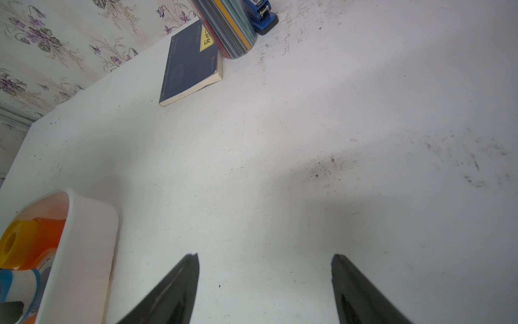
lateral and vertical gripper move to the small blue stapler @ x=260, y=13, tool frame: 0.002 metres left / 0.152 metres up
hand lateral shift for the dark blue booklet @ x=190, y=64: 0.131 metres left
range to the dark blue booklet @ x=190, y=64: 0.332 metres
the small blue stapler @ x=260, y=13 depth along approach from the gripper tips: 0.280 metres
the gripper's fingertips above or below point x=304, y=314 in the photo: above
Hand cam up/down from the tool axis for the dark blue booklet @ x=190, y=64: up
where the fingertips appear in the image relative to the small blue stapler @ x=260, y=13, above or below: below
